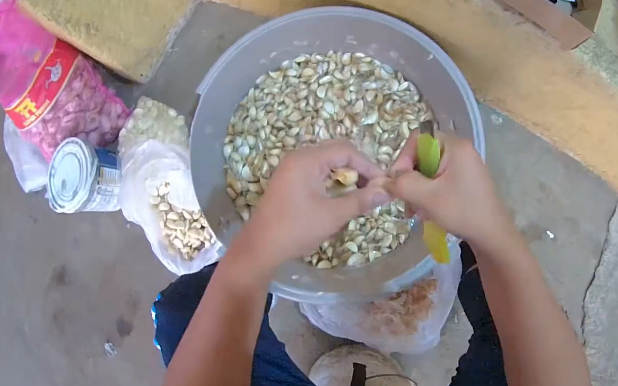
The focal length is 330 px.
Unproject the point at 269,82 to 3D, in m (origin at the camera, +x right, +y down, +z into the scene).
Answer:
(-0.103, -0.260, 0.749)

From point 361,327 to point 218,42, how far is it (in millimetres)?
834

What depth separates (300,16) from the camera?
62.2cm

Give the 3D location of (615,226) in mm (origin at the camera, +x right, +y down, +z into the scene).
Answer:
(987, 106, 715)

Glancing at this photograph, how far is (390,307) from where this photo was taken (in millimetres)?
607

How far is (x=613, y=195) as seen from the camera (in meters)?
0.719

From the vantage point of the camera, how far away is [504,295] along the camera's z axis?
0.719 ft

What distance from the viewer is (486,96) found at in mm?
742

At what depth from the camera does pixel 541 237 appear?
75.1cm

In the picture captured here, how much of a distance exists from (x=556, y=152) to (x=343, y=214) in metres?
0.862

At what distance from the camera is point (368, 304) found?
632 mm

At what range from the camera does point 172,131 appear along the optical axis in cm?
80.5

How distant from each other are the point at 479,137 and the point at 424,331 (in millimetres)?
418

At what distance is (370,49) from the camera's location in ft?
2.325

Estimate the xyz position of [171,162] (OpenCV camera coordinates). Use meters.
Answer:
(-0.320, -0.070, 0.708)

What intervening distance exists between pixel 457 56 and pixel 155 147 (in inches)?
27.94
